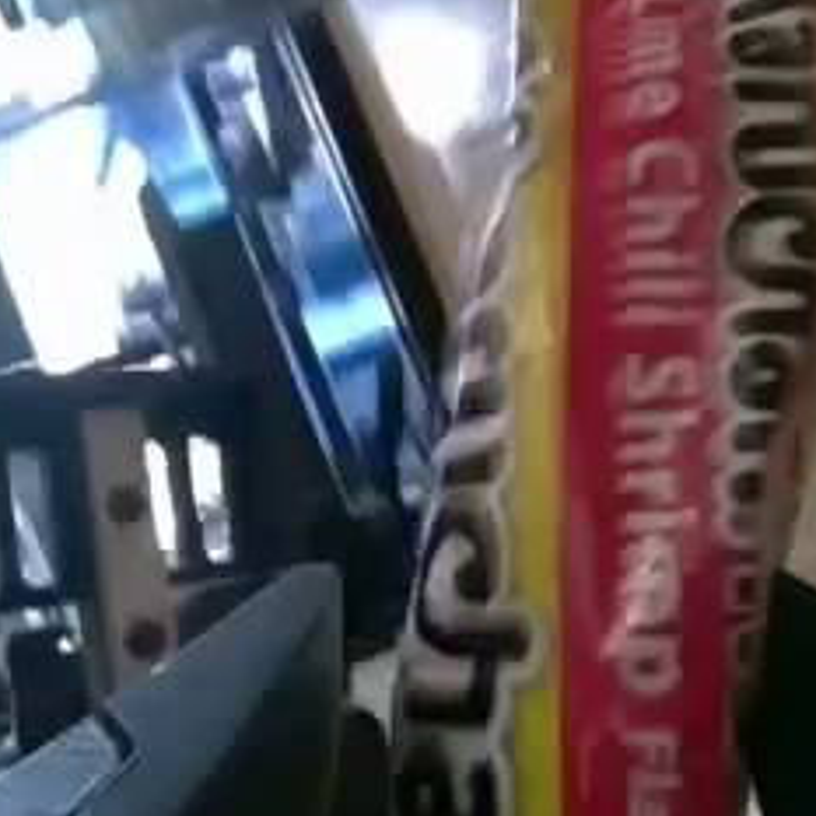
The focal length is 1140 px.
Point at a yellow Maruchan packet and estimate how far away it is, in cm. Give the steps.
Position in the image: (632, 355)
Edges: (448, 401), (796, 444)
Size in pixels = √((796 − 448)² + (444 − 401)²) = 351 px
True size ≈ 2.6 cm
Depth = focal length × true size ÷ size in pixels = 1140 × 2.6 ÷ 351 = 8.4 cm
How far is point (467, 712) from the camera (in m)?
0.085
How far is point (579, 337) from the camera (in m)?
0.084
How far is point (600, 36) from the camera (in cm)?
8.6
